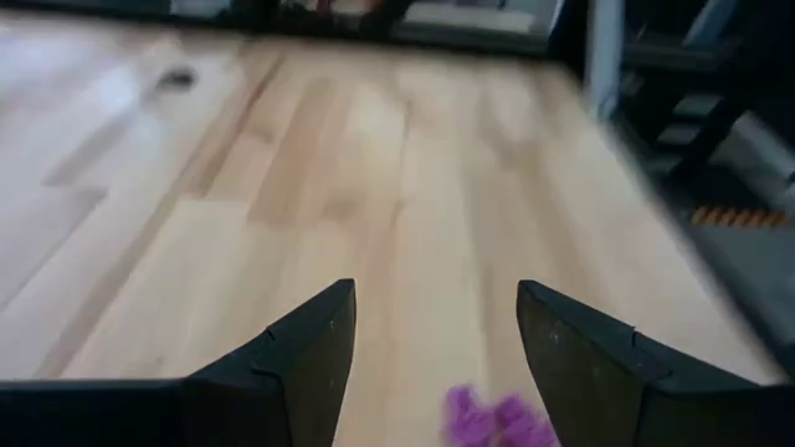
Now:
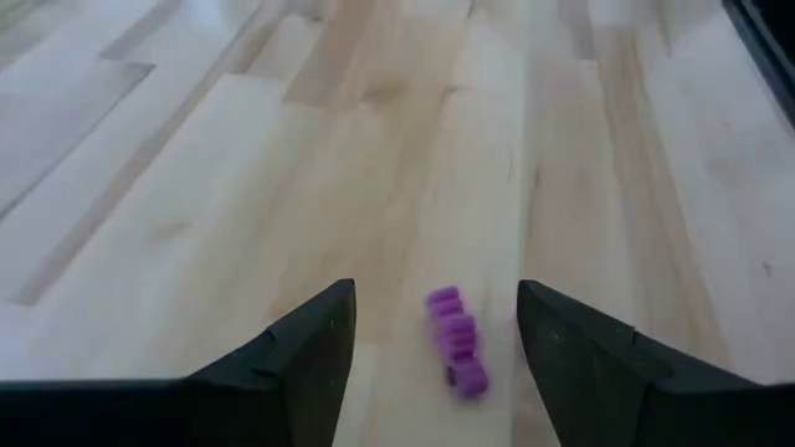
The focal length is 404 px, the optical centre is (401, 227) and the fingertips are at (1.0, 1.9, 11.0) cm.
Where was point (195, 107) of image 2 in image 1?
[158, 231]
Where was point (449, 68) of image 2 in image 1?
[397, 184]
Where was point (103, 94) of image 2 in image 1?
[58, 219]
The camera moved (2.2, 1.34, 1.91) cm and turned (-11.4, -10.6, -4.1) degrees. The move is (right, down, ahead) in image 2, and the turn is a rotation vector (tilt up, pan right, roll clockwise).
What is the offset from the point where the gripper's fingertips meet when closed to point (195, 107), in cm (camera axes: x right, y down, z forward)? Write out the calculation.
Match in image 1: (158, 231)
Lens distortion: small
Corrected for the turn = (158, 231) rotated by (11.4, 10.6, 4.1) degrees = (250, 139)
Disparity in x = 250 - 195 = 55 px
Pixels from centre = 250 - 401 = -151 px
Depth = (focal length * move right - pixels from centre * move ahead) / disparity = (404 * 2.2 - (-151) * 1.91) / 55 = (888.8 - (-288.41)) / 55 = 1177.21 / 55 = 21.4 cm
Right of the camera = (x - centre x) * depth / focal length = (195 - 401) * 21.4 / 404 = -10.9 cm
Down from the camera = (y - centre y) * depth / focal length = (107 - 227) * 21.4 / 404 = -6.4 cm
From the fingertips = (right, down, depth) - fingertips = (-10.9, -6.4, 21.4) - (1.0, 1.9, 11.0) = (-11.9, -8.3, 10.4) cm
Is that point where the fingertips would close? no
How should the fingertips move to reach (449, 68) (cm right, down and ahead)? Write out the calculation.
Match in image 1: (397, 184)
Lens distortion: small
Corrected for the turn = (397, 184) rotated by (11.4, 10.6, 4.1) degrees = (480, 101)
Disparity in y = 101 - 68 = 33 px
Pixels from centre = 101 - 227 = -126 px
Depth = (focal length * move down - pixels from centre * move ahead) / disparity = (404 * 1.34 - (-126) * 1.91) / 33 = (541.36 - (-240.66)) / 33 = 782.02 / 33 = 23.7 cm
Right of the camera = (x - centre x) * depth / focal length = (449 - 401) * 23.7 / 404 = 2.8 cm
Down from the camera = (y - centre y) * depth / focal length = (68 - 227) * 23.7 / 404 = -9.3 cm
From the fingertips = (right, down, depth) - fingertips = (2.8, -9.3, 23.7) - (1.0, 1.9, 11.0) = (1.8, -11.2, 12.7) cm
Is that point where the fingertips would close? no
